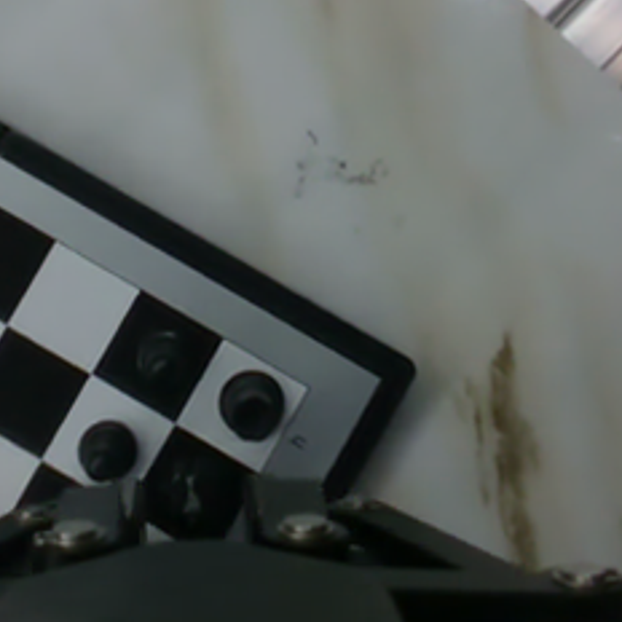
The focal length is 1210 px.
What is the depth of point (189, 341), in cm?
27.7
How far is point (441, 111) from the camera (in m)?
0.294
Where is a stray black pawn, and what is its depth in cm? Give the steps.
Location: (253, 403)
Opposite edges: (229, 382), (274, 427)
Span in pixels = √((274 − 229)² + (427 − 382)²) = 64 px
Actual span ≈ 1.4 cm
Distance = focal length × actual span / span in pixels = 1210 × 1.4 / 64 = 26.5 cm
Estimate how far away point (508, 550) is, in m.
0.291
